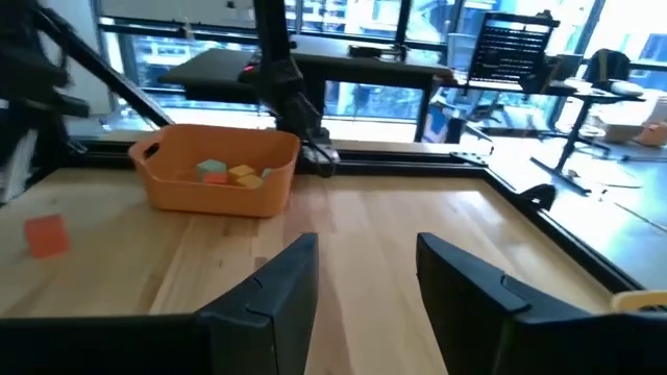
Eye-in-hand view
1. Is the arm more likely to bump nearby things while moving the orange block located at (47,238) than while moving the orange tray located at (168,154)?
No
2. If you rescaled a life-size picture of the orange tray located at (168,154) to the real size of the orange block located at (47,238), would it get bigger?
No
